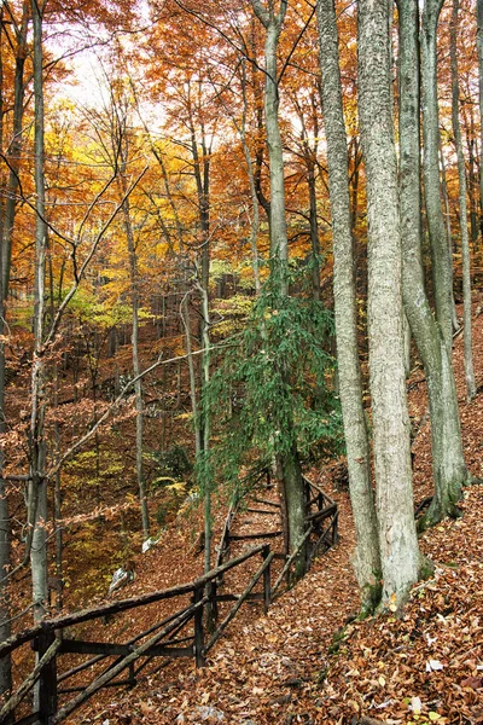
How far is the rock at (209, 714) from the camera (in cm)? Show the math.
Edges: (197, 712), (223, 715)
True size ≈ 23.7 cm
Size in the image = sqrt((223 - 197)^2 + (715 - 712)^2) = 26 px
Focal length ≈ 430 px
Depth = focal length * true size / size in the image = 430 * 23.7 / 26 = 392.0 cm
